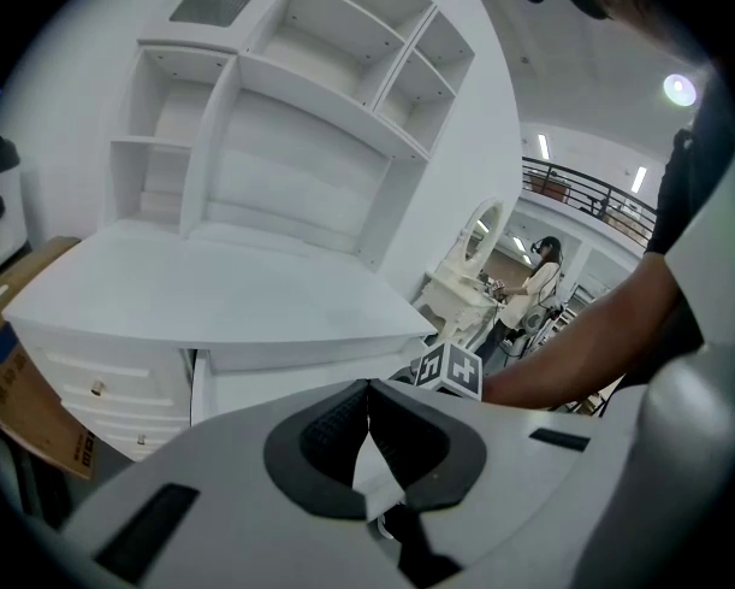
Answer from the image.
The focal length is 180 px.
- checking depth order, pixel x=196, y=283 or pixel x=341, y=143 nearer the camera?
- Pixel x=196, y=283 is nearer.
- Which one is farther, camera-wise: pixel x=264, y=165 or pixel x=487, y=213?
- Pixel x=487, y=213, it's more distant.
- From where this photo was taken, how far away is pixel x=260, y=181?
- About 0.560 m.
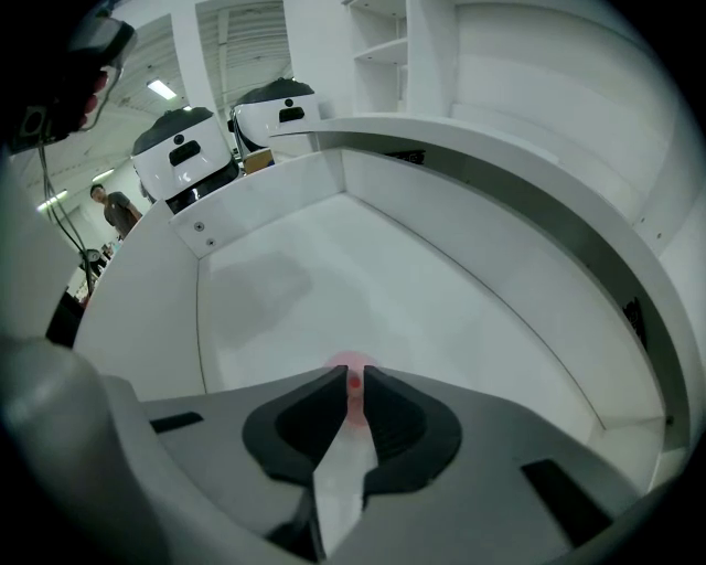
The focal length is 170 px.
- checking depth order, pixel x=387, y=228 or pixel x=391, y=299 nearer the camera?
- Pixel x=391, y=299 is nearer.
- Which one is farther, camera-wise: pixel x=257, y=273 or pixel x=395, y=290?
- Pixel x=257, y=273, it's more distant.
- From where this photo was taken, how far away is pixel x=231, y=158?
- About 0.708 m.
